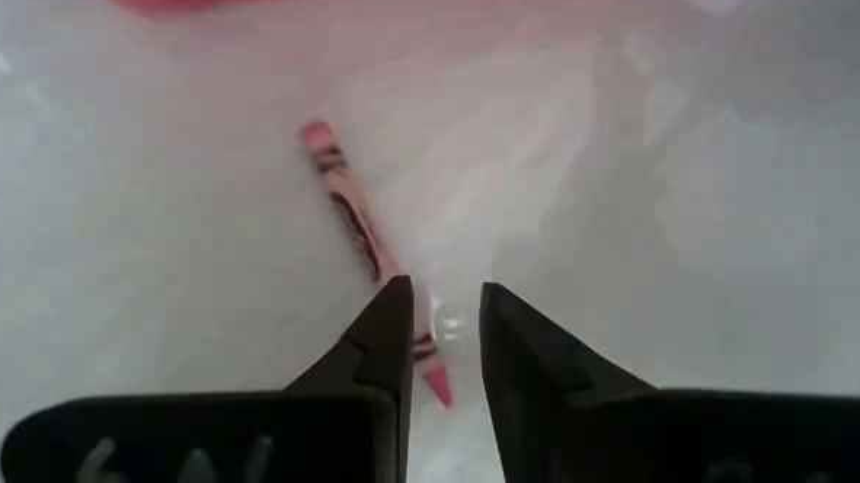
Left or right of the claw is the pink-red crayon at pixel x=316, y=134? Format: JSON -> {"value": "left"}
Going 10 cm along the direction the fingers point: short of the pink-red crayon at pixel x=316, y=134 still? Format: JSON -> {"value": false}
